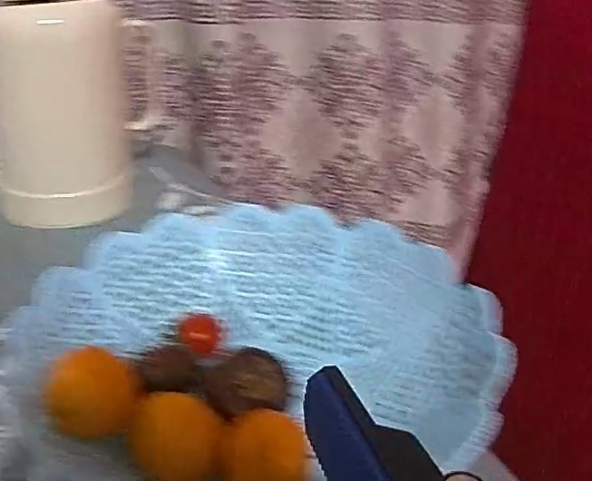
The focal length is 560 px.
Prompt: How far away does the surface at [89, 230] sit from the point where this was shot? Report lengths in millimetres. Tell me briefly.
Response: It's roughly 417 mm from the lens.

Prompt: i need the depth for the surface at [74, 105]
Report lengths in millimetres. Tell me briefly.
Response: That's 397 mm.

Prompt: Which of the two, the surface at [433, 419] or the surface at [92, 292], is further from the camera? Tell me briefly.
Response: The surface at [92, 292] is the farther one.

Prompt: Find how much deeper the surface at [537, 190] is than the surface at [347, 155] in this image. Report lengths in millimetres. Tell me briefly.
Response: Depth difference is 158 mm.

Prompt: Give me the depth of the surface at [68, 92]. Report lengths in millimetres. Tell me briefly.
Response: I'd estimate 390 mm.

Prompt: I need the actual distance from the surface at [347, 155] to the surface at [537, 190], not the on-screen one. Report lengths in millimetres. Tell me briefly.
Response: Roughly 420 mm in a straight line.

